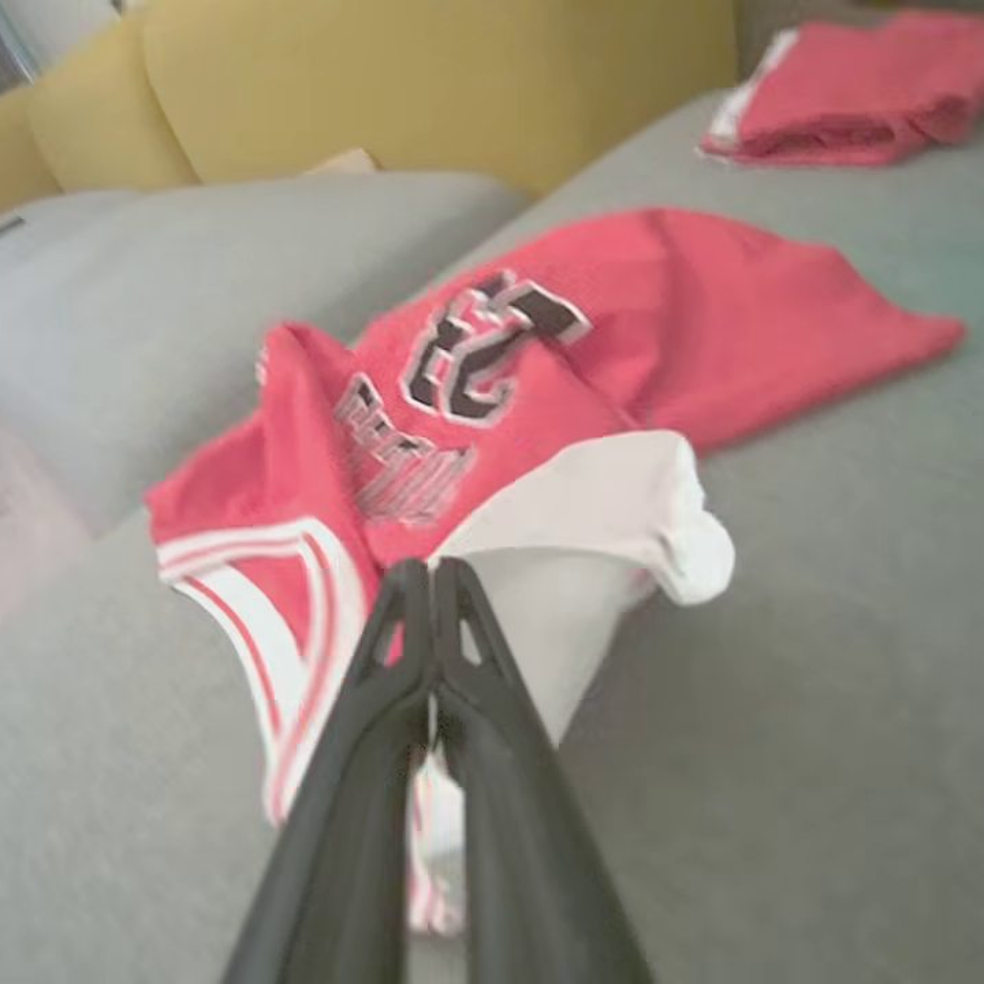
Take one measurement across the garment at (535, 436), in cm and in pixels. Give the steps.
Actual size ≈ 31.9 cm
Endpoints: (207, 611), (852, 269)
Apparent size = √((852 − 207)² + (611 − 269)²) = 730 px
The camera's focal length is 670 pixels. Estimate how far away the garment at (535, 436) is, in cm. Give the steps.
Distance = focal length × actual size ÷ apparent size = 670 × 31.9 ÷ 730 = 29.3 cm
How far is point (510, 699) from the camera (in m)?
0.078
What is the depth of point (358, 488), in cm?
30.0
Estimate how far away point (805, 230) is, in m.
0.347
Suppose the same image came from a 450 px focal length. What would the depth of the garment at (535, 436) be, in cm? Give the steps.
Distance = focal length × actual size ÷ apparent size = 450 × 31.9 ÷ 730 = 19.7 cm
